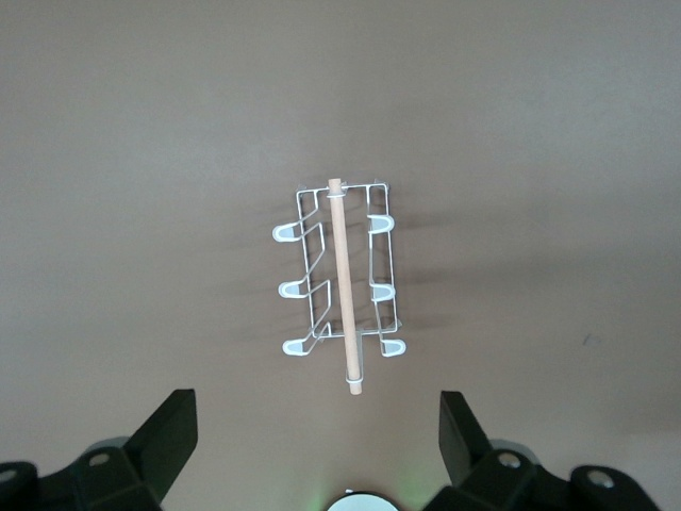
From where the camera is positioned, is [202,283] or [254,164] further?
[202,283]

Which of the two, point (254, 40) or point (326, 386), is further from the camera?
point (326, 386)

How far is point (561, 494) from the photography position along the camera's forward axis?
9.9 cm

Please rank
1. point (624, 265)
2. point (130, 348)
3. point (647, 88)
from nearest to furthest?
point (647, 88)
point (624, 265)
point (130, 348)

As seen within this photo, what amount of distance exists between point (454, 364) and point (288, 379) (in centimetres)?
27.1

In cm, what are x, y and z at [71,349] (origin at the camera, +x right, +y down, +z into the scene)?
(-45.3, 14.9, 68.1)

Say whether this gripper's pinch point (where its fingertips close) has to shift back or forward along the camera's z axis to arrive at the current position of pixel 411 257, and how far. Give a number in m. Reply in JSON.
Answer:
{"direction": "forward", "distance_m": 0.465}

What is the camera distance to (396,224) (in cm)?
62.0

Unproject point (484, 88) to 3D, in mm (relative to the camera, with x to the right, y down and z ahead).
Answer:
(198, -241, 578)

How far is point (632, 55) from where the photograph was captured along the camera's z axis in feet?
1.845

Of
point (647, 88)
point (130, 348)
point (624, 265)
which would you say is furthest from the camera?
point (130, 348)

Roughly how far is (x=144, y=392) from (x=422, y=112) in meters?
0.634

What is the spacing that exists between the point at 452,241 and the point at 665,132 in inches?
13.09

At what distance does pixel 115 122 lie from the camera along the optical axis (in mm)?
606

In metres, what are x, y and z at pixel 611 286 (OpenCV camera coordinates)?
(0.410, 0.041, 0.627)

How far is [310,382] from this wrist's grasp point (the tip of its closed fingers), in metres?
0.534

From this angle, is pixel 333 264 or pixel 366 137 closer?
pixel 366 137

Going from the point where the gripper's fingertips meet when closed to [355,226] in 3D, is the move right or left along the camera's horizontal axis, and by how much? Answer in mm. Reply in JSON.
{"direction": "right", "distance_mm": 28}

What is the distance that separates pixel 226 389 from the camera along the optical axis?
2.248 feet

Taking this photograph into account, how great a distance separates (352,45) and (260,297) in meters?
0.395

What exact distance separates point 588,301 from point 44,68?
34.79 inches

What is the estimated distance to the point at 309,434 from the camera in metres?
0.697

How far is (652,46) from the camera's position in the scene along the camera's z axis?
559 mm

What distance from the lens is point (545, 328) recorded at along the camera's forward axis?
2.112ft

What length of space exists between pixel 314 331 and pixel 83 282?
0.379 meters

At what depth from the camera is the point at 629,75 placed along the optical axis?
567mm

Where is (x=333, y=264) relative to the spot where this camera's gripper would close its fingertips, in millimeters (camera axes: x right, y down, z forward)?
(-5, -55, 471)
